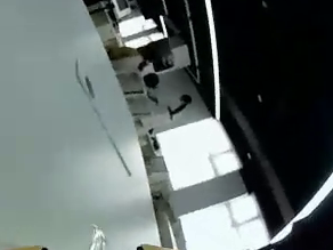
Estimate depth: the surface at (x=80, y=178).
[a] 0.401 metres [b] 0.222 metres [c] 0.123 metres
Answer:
b
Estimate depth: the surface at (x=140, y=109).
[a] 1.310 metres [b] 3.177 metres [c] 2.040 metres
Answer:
b
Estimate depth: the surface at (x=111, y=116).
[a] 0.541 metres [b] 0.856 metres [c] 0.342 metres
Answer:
a
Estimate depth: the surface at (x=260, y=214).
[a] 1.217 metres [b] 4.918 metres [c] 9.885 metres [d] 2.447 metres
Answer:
b
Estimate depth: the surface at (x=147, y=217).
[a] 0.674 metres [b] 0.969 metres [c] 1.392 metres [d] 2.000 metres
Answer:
a
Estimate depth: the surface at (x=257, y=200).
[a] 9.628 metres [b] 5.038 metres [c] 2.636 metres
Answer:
b
